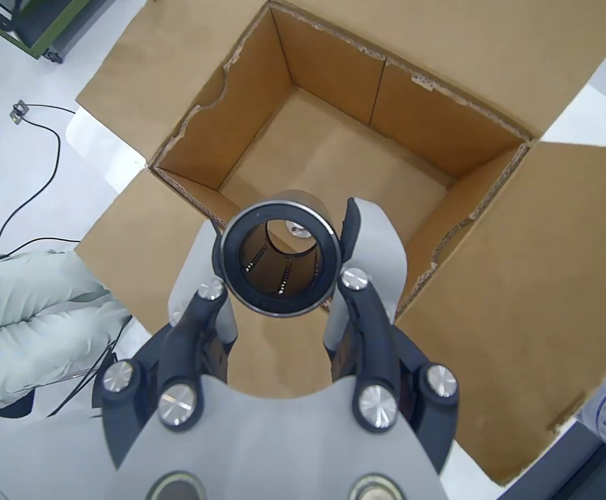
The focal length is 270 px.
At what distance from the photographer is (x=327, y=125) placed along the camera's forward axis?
396mm

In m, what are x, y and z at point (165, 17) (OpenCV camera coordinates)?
(-0.157, -0.263, 0.256)

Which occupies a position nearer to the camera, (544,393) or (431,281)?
(544,393)

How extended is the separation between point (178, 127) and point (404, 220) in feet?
1.05

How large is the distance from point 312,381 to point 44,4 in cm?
216.5

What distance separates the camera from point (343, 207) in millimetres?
398

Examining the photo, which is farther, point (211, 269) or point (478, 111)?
point (478, 111)

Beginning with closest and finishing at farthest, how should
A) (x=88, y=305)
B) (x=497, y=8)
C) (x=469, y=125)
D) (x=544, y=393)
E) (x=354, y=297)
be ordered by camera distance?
(x=354, y=297)
(x=544, y=393)
(x=497, y=8)
(x=469, y=125)
(x=88, y=305)

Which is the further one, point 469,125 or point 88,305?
point 88,305

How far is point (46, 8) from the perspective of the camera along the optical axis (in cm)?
107.2

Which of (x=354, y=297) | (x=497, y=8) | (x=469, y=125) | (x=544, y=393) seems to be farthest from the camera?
(x=469, y=125)

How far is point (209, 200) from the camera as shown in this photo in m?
0.32

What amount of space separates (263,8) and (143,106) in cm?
17.4

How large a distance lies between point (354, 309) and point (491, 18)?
0.27 m

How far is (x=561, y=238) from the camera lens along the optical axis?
18.1 centimetres

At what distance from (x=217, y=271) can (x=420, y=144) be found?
1.131 feet

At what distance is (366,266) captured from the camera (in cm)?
9.3

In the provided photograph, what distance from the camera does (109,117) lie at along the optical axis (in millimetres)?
269

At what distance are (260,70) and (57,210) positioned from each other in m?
1.48

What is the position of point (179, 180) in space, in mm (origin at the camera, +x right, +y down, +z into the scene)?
(-147, -80, 294)

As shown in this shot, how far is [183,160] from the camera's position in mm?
310

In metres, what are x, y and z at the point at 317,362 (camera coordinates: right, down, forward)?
(0.011, 0.100, 0.247)

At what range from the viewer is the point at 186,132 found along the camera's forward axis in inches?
11.10
